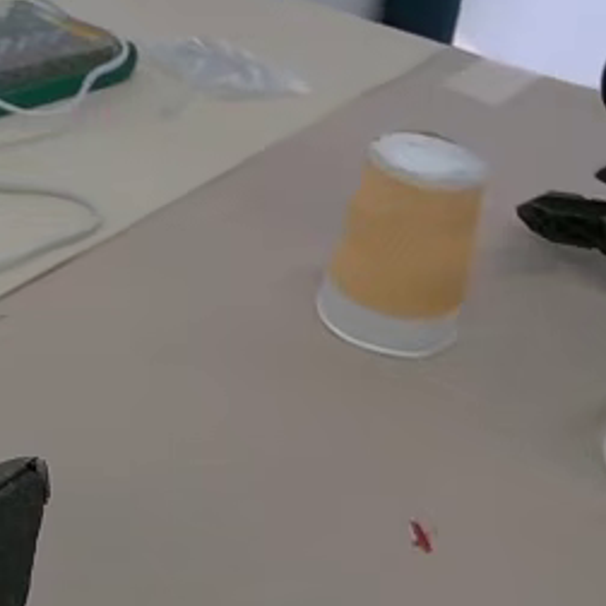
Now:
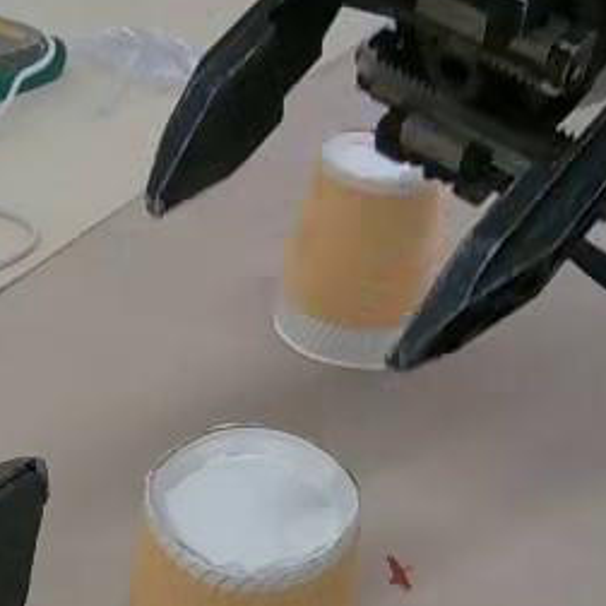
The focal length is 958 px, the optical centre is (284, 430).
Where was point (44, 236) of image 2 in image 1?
[107, 218]
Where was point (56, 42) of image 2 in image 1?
[129, 45]
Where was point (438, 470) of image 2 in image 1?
[465, 451]
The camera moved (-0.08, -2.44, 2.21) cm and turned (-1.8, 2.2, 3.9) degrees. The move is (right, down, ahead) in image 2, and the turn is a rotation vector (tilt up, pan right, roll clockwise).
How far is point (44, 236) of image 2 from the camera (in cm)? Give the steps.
Same point in image 1: (107, 218)
Lens distortion: small
With the camera's turn undone = (107, 218) rotated by (1.8, -2.2, -3.9) degrees = (52, 198)
Shift in y = 198 - 236 = -38 px
Pixels from centre = 198 - 430 = -232 px
Depth = (focal length * move down - pixels from centre * move ahead) / shift = (958 * (-2.44) - (-232) * 2.21) / (-38) = (-2337.52 - (-512.72)) / (-38) = -1824.8 / (-38) = 48.0 cm
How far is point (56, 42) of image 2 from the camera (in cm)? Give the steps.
Same point in image 1: (129, 45)
Lens distortion: small
With the camera's turn undone = (129, 45) rotated by (1.8, -2.2, -3.9) degrees = (61, 20)
Shift in y = 20 - 42 = -22 px
Pixels from centre = 20 - 430 = -410 px
Depth = (focal length * move down - pixels from centre * move ahead) / shift = (958 * (-2.44) - (-410) * 2.21) / (-22) = (-2337.52 - (-906.1)) / (-22) = -1431.42 / (-22) = 65.1 cm
